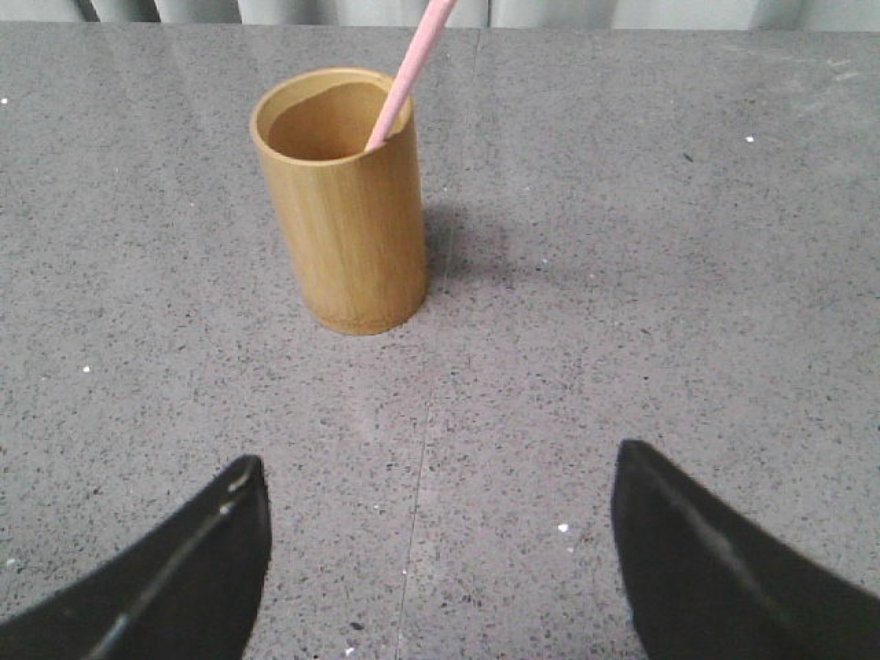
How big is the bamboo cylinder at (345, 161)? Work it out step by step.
Physical size ~ 14.7 cm
Endpoints: (316, 70), (397, 324)
Size in the image = sqrt((397 - 316)**2 + (324 - 70)**2) = 267 px
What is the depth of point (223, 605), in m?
0.091
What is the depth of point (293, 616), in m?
0.305
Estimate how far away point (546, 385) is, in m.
0.379
